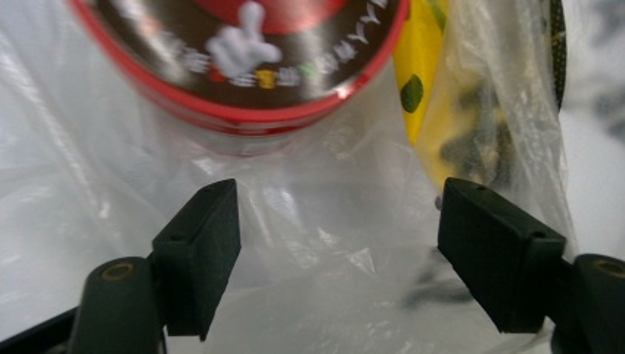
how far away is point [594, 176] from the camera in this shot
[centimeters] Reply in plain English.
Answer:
In this image, the depth of point [594, 176] is roughly 18.0cm.
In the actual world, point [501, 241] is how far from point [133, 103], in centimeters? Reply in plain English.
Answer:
As the crow flies, point [501, 241] to point [133, 103] is 12.6cm.
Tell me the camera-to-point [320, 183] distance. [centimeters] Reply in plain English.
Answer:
In this image, the depth of point [320, 183] is roughly 13.6cm.
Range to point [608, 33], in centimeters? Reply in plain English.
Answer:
Looking through the camera, point [608, 33] is about 18.3cm away.
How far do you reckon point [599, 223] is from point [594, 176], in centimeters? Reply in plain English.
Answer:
From point [599, 223] to point [594, 176] it is 2.7cm.
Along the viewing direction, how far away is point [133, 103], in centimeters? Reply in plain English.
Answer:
The depth of point [133, 103] is 11.8cm.
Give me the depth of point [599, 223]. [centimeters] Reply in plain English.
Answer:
The estimated depth of point [599, 223] from the camera is 18.0cm.
